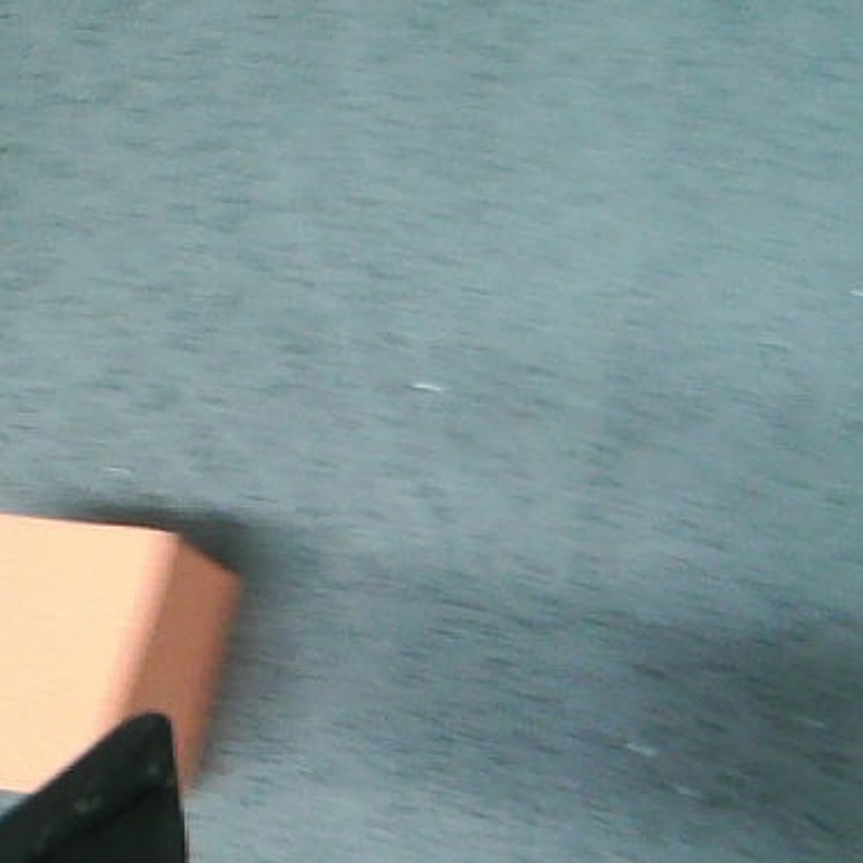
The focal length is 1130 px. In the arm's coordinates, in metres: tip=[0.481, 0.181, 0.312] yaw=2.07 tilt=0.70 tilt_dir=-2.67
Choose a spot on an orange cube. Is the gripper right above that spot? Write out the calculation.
Orange cube: pixel (14, 635)
Where the gripper would land: (545, 840)
Offset right in the picture ≈ -0.115 m
Offset up in the picture ≈ 0.043 m
Picture right, in the arm's axes = (cos(yaw), sin(yaw)) = (cos(2.07), sin(2.07)) = (-0.479, 0.878)
Picture up, in the arm's axes = (-sin(yaw), cos(yaw)) = (-0.878, -0.479)
Move = offset right × picture right + offset up × picture up = -0.115 × (-0.479, 0.878) + 0.043 × (-0.878, -0.479) = (0.017, -0.122) m
Goal = tip + move = (0.481, 0.181) + (0.017, -0.122) = (0.498, 0.059) m
Distance to move = √(0.017² + (-0.122)²) = 0.123 m
Lined up (within 0.02 m)? 0.123 ≥ 0.02, so no
